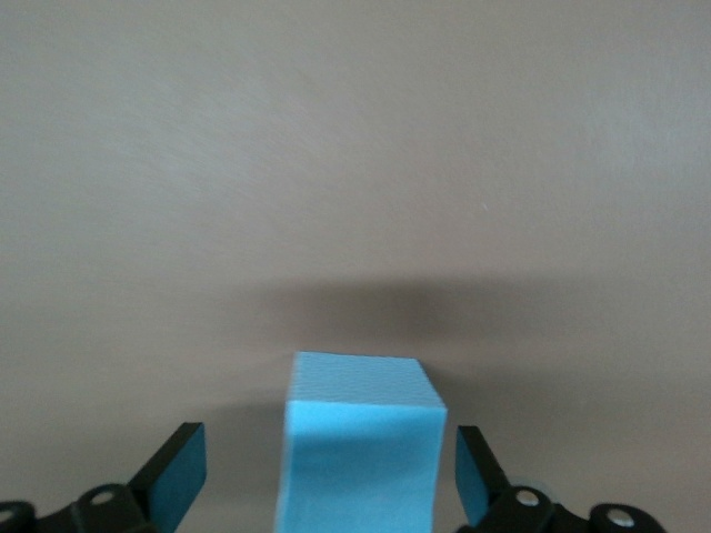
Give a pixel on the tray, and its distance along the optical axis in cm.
can't see any tray
